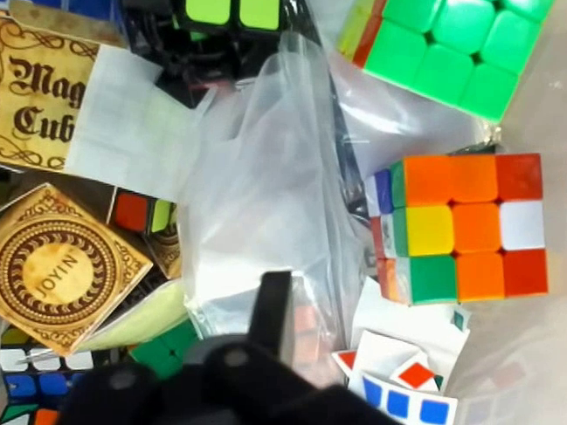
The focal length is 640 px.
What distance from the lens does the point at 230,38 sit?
0.804 ft

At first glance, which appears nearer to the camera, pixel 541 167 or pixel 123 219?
pixel 541 167

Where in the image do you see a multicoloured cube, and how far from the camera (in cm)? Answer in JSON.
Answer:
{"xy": [477, 228], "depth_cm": 23.7}

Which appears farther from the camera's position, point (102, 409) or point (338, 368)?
point (338, 368)

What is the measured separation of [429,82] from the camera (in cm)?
21.7

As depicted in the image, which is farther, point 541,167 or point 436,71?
point 541,167

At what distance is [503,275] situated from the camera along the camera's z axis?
0.777 feet

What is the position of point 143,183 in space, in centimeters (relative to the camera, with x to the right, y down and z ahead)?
(-5.6, -1.2, 27.0)

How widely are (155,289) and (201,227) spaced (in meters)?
0.059

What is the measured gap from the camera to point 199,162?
26.4cm

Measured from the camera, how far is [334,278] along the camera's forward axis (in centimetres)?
34.6

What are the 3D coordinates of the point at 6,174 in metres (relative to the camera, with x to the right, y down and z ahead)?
(-0.134, -0.019, 0.330)

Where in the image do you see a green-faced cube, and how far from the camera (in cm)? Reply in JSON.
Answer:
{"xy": [459, 16], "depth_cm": 21.0}

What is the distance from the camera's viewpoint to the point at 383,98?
270mm

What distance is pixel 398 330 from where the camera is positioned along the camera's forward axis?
1.079 feet

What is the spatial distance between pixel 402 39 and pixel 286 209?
0.363 ft

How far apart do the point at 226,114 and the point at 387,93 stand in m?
0.068

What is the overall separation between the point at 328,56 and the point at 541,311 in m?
0.152

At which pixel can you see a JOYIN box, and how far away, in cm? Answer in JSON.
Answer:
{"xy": [54, 272], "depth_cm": 28.6}

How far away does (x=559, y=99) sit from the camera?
0.783ft
